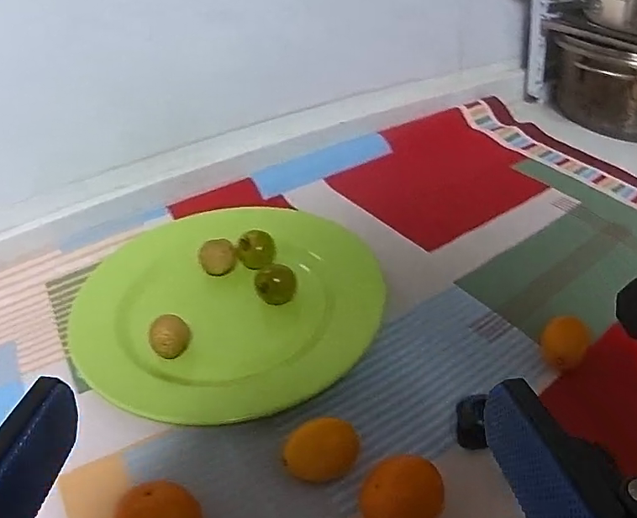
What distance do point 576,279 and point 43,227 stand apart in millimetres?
437

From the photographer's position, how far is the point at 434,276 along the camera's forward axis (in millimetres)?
376

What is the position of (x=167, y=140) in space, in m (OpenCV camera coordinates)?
(-0.136, -0.106, 0.444)

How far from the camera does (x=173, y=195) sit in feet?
1.487

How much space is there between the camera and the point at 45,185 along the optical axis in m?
0.397

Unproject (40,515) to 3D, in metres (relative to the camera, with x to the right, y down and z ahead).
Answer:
(-0.147, 0.141, 0.225)

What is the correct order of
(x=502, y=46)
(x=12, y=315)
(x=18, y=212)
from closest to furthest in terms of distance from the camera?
1. (x=12, y=315)
2. (x=18, y=212)
3. (x=502, y=46)

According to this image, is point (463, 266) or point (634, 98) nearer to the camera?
point (463, 266)

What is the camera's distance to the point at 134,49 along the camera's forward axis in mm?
385

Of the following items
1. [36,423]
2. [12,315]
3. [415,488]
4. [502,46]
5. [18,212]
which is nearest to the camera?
[36,423]

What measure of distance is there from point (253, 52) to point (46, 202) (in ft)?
0.759

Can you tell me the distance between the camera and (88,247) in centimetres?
41.1

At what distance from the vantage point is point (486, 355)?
12.22 inches

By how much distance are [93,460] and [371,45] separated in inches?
18.32

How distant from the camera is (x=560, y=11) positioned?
1.930ft

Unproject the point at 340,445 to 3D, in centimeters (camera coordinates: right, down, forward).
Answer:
(1.2, 9.0, 23.9)

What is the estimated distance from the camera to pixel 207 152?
0.467 metres

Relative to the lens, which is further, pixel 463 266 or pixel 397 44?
pixel 397 44

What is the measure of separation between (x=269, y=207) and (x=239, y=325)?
0.412 feet

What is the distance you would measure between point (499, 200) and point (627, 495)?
1.381 ft

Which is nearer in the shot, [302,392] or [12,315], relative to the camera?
[302,392]

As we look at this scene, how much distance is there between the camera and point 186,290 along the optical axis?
1.217ft

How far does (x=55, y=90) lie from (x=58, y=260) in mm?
143
